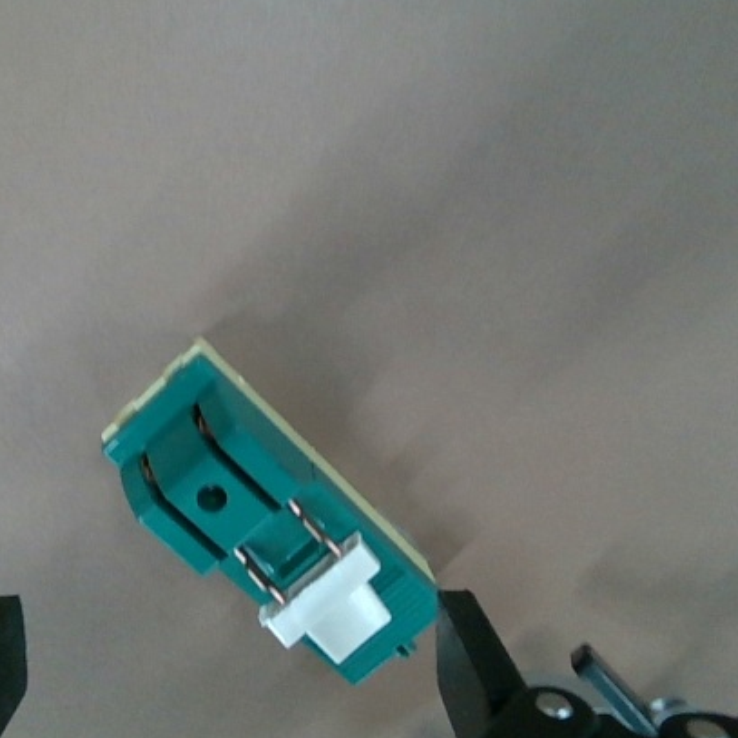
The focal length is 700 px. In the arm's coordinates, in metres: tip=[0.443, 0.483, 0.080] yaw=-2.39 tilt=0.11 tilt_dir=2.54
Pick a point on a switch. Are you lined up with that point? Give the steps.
Switch: pixel (238, 474)
Where the gripper would land: (235, 532)
Offset right in the picture ~ 0.001 m
Offset up in the picture ~ 0.017 m
Picture right, in the arm's axes = (cos(yaw), sin(yaw)) = (cos(-2.39), sin(-2.39)) = (-0.731, -0.683)
Picture up, in the arm's axes = (-sin(yaw), cos(yaw)) = (0.683, -0.731)
Move = offset right * picture right + offset up * picture up = 0.001 * (-0.731, -0.683) + 0.017 * (0.683, -0.731) = (0.011, -0.013) m
Goal = tip + move = (0.443, 0.483) + (0.011, -0.013) = (0.454, 0.470) m
Distance to move = sqrt(0.011**2 + (-0.013)**2) = 0.017 m
Lined up (within 0.02 m)? 0.017 < 0.02, so yes
